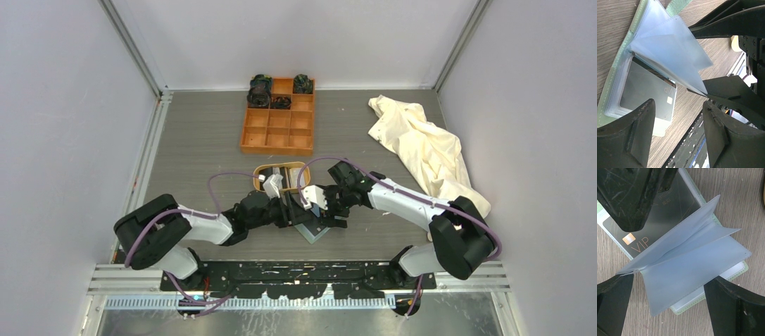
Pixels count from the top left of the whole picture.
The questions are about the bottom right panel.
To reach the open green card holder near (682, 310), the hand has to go right.
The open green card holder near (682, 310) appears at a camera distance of 186 millimeters.
